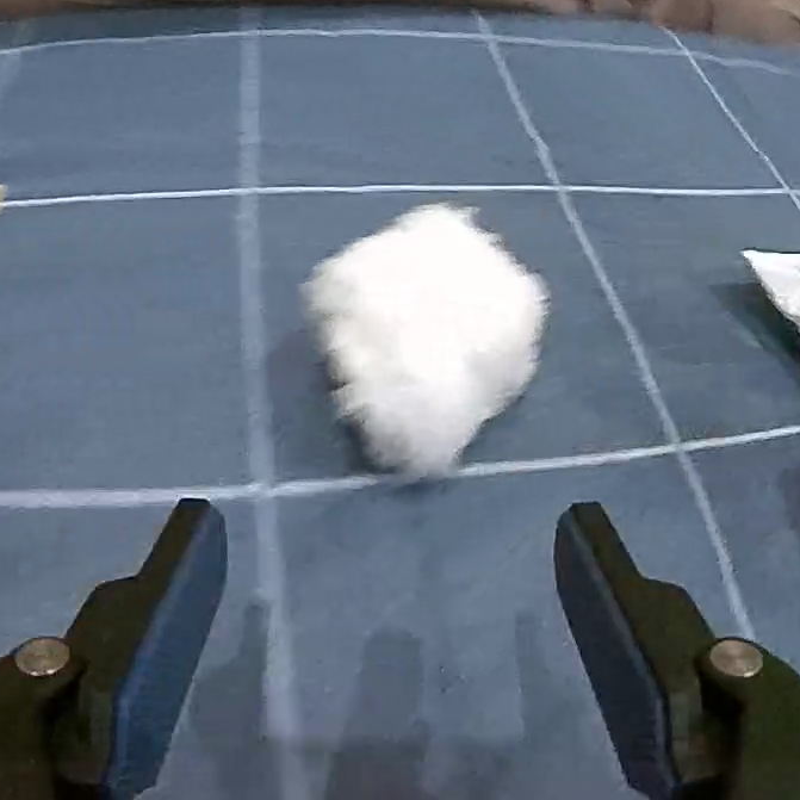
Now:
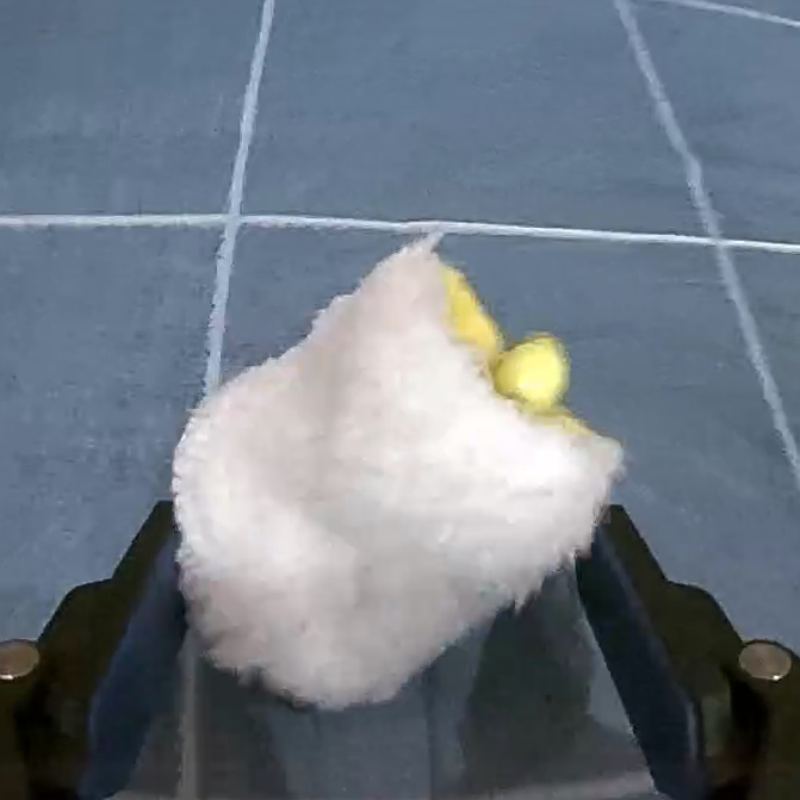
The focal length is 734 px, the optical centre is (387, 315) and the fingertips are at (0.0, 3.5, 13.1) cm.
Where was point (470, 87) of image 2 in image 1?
[394, 109]
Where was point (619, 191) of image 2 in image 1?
[498, 163]
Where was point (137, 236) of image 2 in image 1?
[191, 204]
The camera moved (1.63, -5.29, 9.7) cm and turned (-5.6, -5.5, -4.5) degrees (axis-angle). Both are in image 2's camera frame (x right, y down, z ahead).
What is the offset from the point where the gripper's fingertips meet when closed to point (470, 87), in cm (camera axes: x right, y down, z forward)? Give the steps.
In image 1: (394, 109)
Lens distortion: small
Corrected for the turn = (394, 109) rotated by (5.6, 5.5, 4.5) degrees = (486, 32)
Parallax in y = 32 − 87 = -55 px
Pixels from centre = 32 − 315 = -283 px
Depth = (focal length × move down − pixels from centre × move ahead) ÷ parallax = (734 × (-5.29) − (-283) × 9.7) ÷ (-55) = (-3882.86 − (-2745.1)) ÷ (-55) = -1137.76 ÷ (-55) = 20.7 cm
Right of the camera ≈ 2.4 cm
Down from the camera ≈ -6.7 cm
Offset = (right, down, depth) − fingertips = (2.4, -6.7, 20.7) − (0.0, 3.5, 13.1) = (2.4, -10.2, 7.6) cm
Between the fingers? no
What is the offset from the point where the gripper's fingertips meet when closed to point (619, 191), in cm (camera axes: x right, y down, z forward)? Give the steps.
In image 1: (498, 163)
Lens distortion: small
Corrected for the turn = (498, 163) rotated by (5.6, 5.5, 4.5) degrees = (590, 95)
Parallax in y = 95 − 191 = -96 px
Pixels from centre = 95 − 315 = -220 px
Depth = (focal length × move down − pixels from centre × move ahead) ÷ parallax = (734 × (-5.29) − (-220) × 9.7) ÷ (-96) = (-3882.86 − (-2134)) ÷ (-96) = -1748.86 ÷ (-96) = 18.2 cm
Right of the camera ≈ 6.0 cm
Down from the camera ≈ -3.2 cm
Offset = (right, down, depth) − fingertips = (6.0, -3.2, 18.2) − (0.0, 3.5, 13.1) = (6.0, -6.7, 5.1) cm
Between the fingers? no
